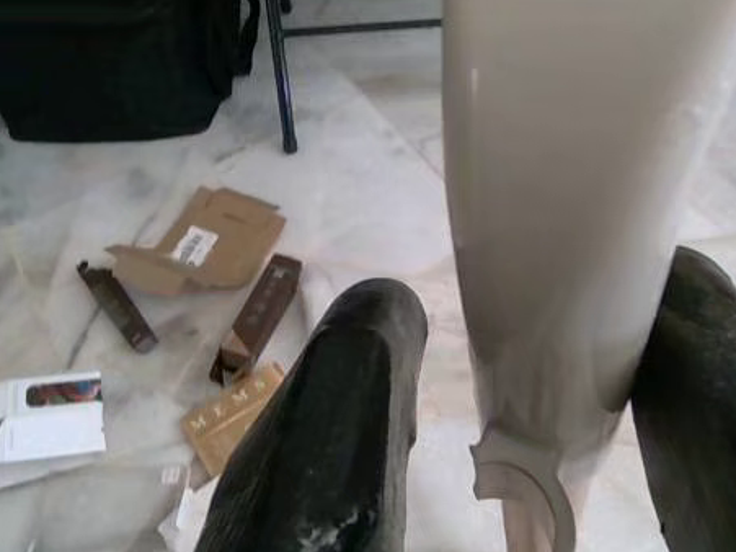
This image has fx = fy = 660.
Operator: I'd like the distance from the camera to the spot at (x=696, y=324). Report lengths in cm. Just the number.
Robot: 7
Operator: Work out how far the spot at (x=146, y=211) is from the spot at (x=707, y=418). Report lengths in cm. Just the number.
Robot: 100
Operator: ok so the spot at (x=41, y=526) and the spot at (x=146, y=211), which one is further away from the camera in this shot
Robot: spot at (x=146, y=211)
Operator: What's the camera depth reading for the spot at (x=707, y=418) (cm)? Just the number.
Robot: 6
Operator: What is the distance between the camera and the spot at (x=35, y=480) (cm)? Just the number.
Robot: 76
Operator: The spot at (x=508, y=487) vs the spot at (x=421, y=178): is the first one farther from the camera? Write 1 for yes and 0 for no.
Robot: 0
